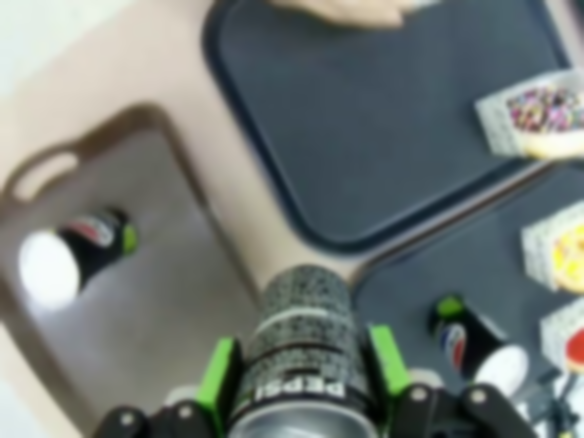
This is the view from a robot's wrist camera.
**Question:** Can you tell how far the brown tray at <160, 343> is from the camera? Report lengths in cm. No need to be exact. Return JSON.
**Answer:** {"value_cm": 37}

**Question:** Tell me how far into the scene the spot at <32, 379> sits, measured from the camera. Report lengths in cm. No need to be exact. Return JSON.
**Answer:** {"value_cm": 38}

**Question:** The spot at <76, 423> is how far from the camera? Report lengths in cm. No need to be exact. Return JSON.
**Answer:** {"value_cm": 37}

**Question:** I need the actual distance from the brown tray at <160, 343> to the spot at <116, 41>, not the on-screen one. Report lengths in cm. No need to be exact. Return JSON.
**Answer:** {"value_cm": 30}

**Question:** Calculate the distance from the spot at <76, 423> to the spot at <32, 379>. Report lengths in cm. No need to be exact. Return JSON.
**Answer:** {"value_cm": 8}

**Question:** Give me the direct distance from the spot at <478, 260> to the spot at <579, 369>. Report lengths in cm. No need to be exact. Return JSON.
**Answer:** {"value_cm": 18}

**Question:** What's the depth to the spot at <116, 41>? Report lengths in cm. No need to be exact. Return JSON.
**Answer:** {"value_cm": 31}

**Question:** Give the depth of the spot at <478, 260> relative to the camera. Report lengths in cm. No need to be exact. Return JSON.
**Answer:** {"value_cm": 37}

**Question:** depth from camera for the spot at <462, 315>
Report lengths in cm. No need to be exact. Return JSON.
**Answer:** {"value_cm": 33}

